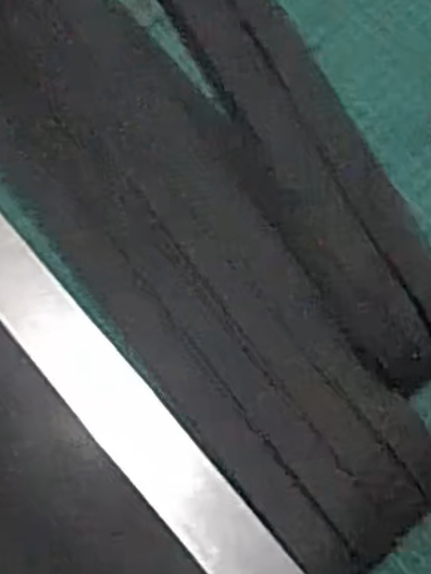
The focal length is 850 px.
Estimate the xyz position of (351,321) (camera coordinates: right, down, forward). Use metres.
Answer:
(0.076, 0.018, 0.479)

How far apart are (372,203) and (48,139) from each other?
19.5 centimetres

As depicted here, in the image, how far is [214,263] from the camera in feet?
1.591

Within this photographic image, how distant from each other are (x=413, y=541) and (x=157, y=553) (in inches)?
5.49

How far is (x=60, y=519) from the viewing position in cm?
49.4

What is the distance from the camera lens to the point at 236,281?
482mm

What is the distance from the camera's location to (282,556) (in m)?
0.469

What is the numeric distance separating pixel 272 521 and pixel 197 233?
6.34 inches

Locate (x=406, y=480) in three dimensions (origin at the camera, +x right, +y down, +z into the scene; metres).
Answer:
(0.105, 0.105, 0.479)

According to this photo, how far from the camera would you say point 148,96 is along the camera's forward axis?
506mm

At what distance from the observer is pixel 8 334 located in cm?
48.6

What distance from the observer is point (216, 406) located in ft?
1.577

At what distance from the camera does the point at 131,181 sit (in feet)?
1.634

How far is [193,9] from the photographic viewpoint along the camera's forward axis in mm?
520

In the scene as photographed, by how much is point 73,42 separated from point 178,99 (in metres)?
0.074

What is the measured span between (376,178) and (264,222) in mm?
74

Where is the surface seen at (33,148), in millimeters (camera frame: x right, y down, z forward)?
(-108, -83, 504)

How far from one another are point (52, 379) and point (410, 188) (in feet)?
0.765
